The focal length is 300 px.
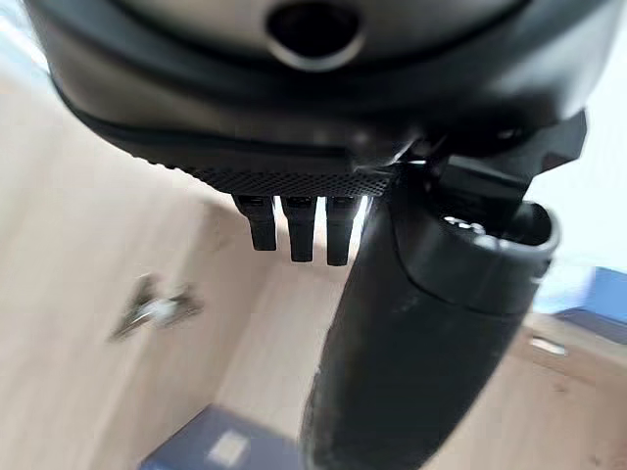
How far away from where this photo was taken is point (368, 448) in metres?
0.078

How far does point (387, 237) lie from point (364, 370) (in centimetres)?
3.1

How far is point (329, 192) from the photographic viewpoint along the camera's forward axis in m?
0.082

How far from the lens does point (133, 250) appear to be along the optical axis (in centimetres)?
22.6

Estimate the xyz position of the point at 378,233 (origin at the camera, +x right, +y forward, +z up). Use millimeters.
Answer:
(11, 64, 3)

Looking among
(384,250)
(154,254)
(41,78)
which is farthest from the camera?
(154,254)

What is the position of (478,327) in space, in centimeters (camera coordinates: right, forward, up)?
(2.9, 5.7, -1.5)

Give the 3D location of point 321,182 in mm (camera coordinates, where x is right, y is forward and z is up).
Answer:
(-1, 77, 17)

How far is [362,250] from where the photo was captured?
6.9 cm

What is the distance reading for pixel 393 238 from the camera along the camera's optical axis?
5.9 cm

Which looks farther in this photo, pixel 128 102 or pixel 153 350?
pixel 153 350

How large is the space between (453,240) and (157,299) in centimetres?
27.7

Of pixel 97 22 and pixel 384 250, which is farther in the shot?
pixel 384 250

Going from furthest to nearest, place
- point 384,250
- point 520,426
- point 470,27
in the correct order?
point 520,426
point 384,250
point 470,27

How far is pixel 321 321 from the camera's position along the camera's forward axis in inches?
22.47

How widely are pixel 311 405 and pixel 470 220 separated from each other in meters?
0.071

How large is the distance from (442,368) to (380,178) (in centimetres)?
4.7

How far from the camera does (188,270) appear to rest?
11.26 inches

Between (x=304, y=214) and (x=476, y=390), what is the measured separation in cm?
9.6

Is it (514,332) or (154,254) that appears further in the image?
(154,254)

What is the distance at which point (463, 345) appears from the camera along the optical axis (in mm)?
59

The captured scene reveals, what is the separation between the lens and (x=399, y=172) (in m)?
0.064
